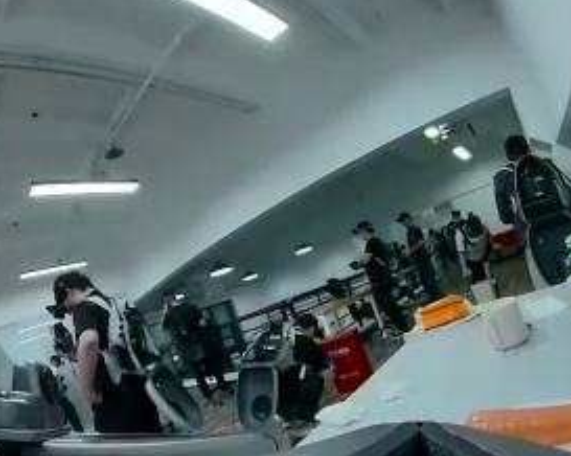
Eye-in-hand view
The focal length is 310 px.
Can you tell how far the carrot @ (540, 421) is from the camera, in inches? 8 inches.
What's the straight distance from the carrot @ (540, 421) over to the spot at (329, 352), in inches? Close to 105 inches.
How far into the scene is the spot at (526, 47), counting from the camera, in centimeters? About 154 centimeters from the camera.
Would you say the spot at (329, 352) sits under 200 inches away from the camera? yes
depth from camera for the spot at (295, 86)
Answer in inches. 139 inches, roughly.
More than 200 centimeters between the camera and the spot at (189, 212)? yes
